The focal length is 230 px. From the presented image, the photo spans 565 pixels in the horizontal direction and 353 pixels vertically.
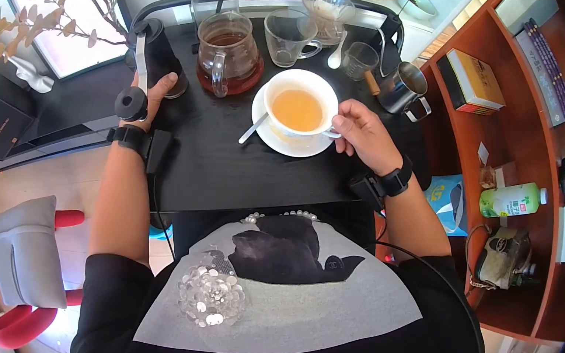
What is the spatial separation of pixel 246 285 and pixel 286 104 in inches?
9.07

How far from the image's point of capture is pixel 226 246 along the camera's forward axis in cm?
24.7

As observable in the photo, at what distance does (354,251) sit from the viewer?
230 mm

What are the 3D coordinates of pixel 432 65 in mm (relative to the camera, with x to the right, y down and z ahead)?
(501, -350, 553)

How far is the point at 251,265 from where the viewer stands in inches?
8.59

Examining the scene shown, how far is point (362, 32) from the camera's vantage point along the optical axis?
0.439 meters

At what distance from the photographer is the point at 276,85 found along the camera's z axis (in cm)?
29.6

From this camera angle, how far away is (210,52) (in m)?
0.277

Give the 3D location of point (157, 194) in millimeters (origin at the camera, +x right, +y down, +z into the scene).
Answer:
(-198, 30, 321)

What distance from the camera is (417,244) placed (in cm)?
28.2

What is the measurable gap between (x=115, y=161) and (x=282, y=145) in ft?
0.817

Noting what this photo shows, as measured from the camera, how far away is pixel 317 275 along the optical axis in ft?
0.680

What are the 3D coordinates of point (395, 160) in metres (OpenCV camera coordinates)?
(0.157, -0.021, 0.286)

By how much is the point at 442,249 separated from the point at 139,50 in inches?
20.12

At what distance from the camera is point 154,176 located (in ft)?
1.014

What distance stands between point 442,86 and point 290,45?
0.554 meters

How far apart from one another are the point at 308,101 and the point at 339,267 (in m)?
0.213
